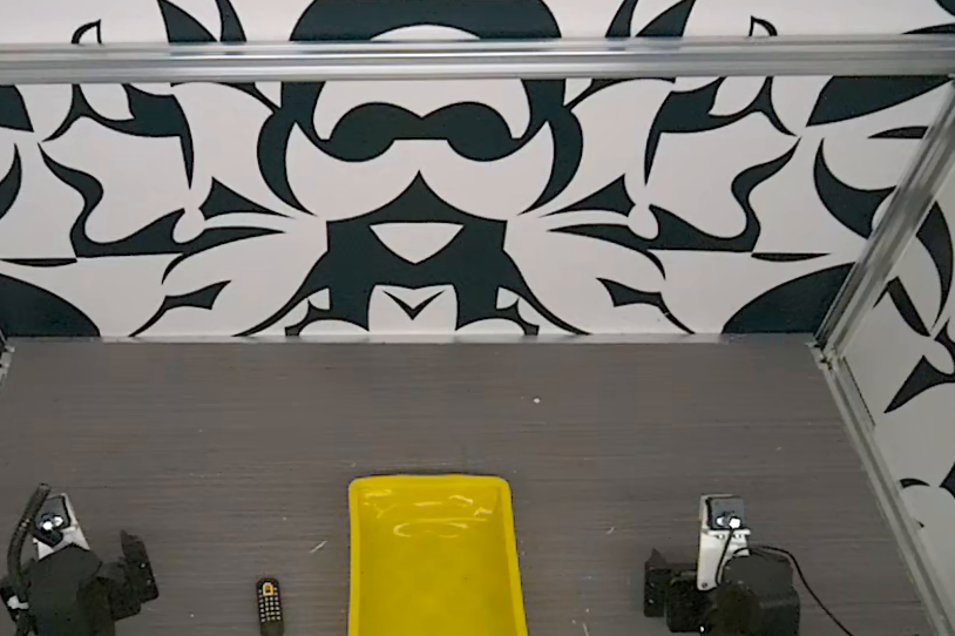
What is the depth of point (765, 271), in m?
1.200
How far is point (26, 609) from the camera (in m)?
0.721
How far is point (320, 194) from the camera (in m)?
1.104
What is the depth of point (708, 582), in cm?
86.1
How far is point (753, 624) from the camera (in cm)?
74.0
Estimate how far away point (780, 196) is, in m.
1.113
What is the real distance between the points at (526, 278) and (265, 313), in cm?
36.6
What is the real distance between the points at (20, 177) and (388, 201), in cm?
45.1
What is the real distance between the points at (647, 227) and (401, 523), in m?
0.499
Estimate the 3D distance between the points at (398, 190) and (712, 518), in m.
0.549
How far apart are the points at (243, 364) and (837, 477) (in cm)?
80.4
